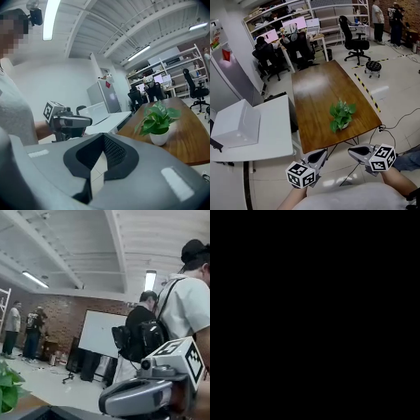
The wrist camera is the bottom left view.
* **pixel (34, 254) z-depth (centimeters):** 318.9
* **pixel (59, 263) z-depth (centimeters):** 323.1
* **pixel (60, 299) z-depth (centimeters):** 468.9
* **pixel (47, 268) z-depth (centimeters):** 392.2
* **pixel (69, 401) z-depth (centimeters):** 196.3
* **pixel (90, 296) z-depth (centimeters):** 453.5
